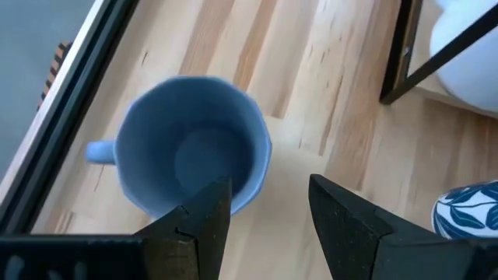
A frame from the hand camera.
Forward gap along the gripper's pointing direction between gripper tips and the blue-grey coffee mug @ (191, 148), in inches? 3.2
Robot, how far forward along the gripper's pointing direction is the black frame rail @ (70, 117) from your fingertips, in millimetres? 124
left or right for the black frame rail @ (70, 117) left
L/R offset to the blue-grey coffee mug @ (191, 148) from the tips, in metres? left by 0.055
